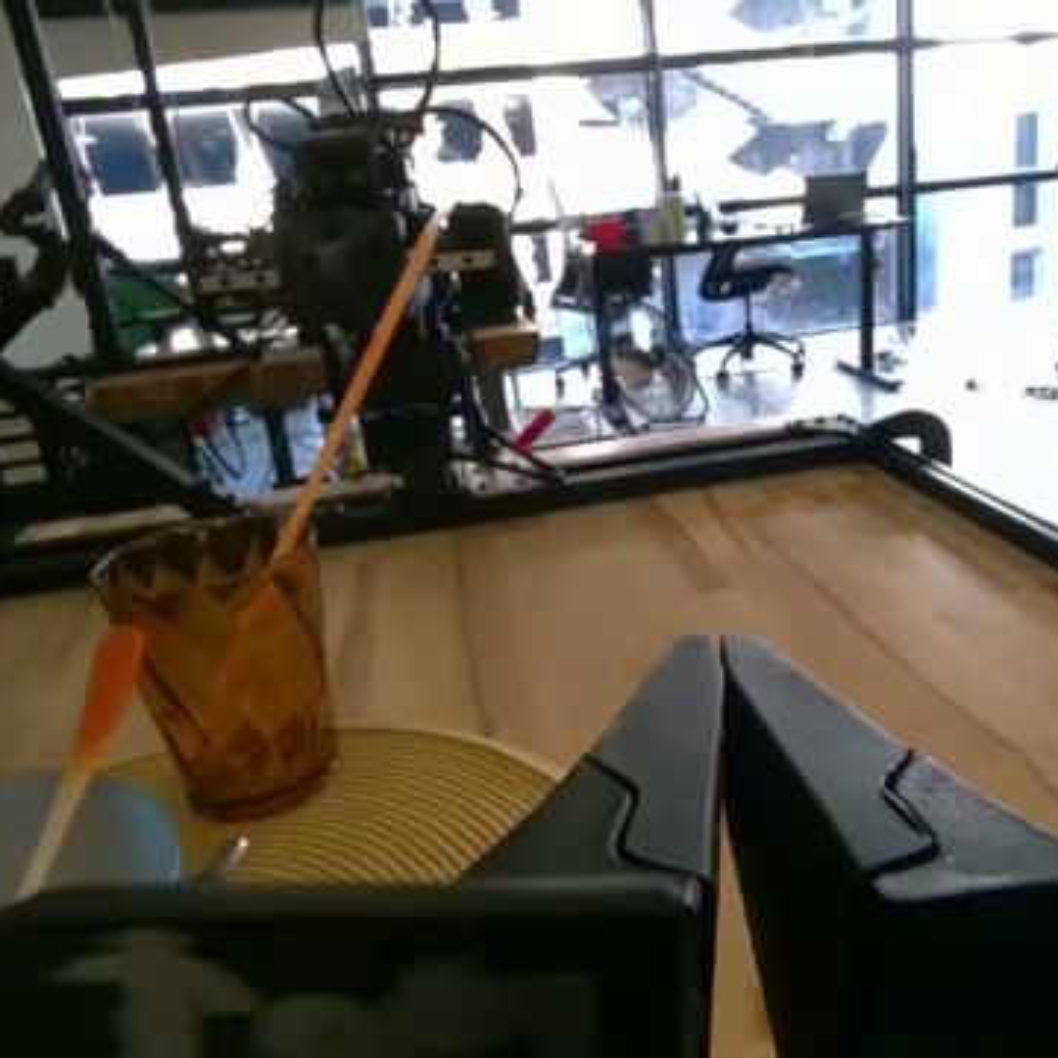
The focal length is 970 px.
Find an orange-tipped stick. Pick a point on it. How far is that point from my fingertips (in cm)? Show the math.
Where the fingertips would meet: at (734, 687), depth ≈ 10.9 cm
Orange-tipped stick: at (124, 645), depth ≈ 32.8 cm
Ahead = object depth - fingertip depth = 32.8 - 10.9 = 21.9 cm
Right of the fingertips ≈ -18.8 cm
Down from the fingertips ≈ 2.3 cm
Straight-line distance = √(ahead² + right² + down²) = √(21.9² + (-18.8)² + 2.3²) = 29.0 cm
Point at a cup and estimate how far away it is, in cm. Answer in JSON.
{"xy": [221, 603], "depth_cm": 36.7}
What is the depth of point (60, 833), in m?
0.309
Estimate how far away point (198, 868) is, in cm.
38.0
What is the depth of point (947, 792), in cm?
7.0
